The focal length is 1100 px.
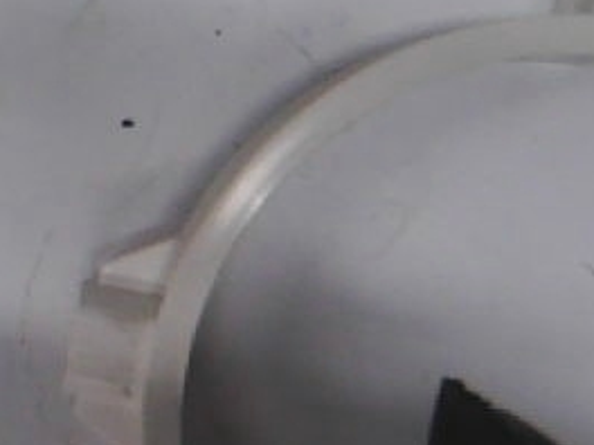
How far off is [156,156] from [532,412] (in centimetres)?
7.4

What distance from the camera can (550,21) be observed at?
0.18m

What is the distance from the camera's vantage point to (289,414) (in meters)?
0.18

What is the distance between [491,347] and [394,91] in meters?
0.04

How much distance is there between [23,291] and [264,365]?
41 millimetres

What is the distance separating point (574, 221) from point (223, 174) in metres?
0.06

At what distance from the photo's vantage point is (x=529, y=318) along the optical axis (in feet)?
0.61

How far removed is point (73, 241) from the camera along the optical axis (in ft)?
0.57

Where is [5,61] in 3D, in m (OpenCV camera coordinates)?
(-0.046, -0.025, 0.170)

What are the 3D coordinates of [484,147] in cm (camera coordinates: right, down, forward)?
(3.0, -1.2, 18.4)

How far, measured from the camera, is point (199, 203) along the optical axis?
6.94 inches

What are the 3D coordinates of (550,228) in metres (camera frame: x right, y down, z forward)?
(0.040, 0.001, 0.186)

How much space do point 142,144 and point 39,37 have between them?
0.077 feet

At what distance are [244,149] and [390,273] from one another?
3.1 centimetres

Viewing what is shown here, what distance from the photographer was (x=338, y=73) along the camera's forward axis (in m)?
0.18

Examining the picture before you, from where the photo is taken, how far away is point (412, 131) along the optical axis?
0.595 ft

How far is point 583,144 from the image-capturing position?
0.19 metres

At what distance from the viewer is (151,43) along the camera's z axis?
0.17 meters
